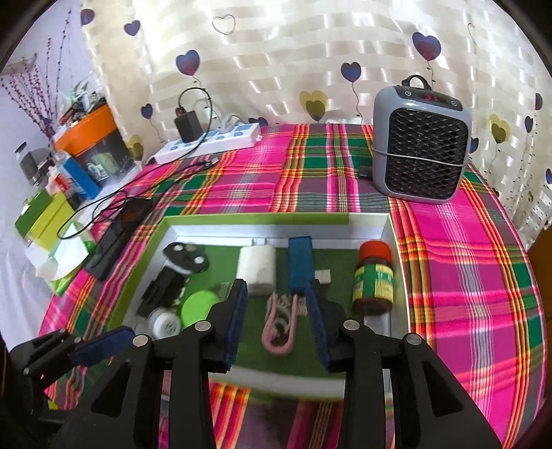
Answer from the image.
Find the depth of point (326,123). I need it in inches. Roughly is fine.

In this image, the depth of point (326,123) is roughly 16in.

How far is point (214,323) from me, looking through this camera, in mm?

In camera coordinates, point (214,323) has a depth of 81mm.

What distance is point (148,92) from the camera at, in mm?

Looking through the camera, point (148,92) is about 395mm away.

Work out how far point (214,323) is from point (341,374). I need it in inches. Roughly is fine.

The direct distance between point (214,323) and point (341,374) works out to 4in.

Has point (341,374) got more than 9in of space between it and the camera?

No

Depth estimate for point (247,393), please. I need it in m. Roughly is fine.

Seen from the camera, point (247,393) lies at a depth of 0.12m.

